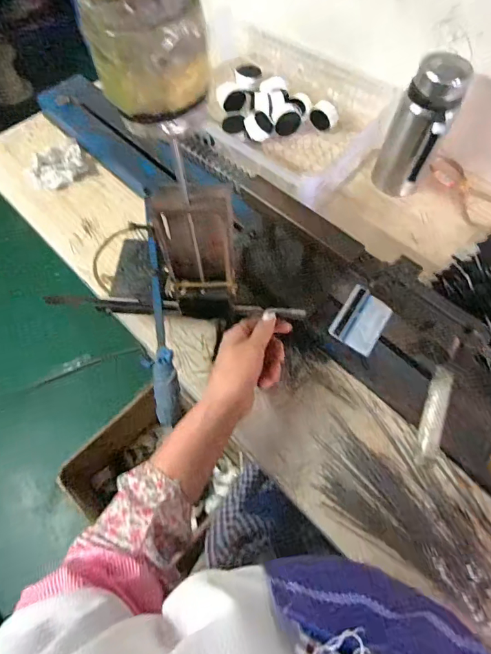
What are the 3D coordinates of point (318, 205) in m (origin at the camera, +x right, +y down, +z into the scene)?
(0.123, -0.207, 0.663)

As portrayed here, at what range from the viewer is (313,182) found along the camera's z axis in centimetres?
55.6

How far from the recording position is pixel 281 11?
2.162 feet

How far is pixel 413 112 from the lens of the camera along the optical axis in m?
0.534

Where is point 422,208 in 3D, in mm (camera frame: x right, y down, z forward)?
(291, -197, 653)

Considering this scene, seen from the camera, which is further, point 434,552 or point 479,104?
point 479,104

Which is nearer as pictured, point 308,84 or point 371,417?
point 371,417

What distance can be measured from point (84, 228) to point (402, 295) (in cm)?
48.7

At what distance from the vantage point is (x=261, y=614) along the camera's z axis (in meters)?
0.228

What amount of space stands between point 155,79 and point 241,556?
0.525 metres

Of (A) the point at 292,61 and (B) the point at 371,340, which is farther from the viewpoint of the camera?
(A) the point at 292,61

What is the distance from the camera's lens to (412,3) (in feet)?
1.715

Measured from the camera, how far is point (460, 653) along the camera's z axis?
0.839 ft

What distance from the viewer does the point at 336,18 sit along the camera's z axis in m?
0.611

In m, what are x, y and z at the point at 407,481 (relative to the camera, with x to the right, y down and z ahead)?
(0.185, 0.170, 0.507)

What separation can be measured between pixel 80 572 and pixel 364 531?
0.295 meters

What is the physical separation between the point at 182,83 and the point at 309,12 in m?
0.612

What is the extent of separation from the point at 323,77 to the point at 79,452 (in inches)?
35.35

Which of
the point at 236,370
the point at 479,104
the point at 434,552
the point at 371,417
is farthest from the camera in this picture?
the point at 479,104

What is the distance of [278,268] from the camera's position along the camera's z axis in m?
0.570

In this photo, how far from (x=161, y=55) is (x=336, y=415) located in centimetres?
45.3

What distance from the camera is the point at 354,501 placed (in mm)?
499

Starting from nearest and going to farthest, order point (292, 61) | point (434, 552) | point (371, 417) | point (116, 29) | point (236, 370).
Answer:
point (116, 29)
point (236, 370)
point (434, 552)
point (371, 417)
point (292, 61)
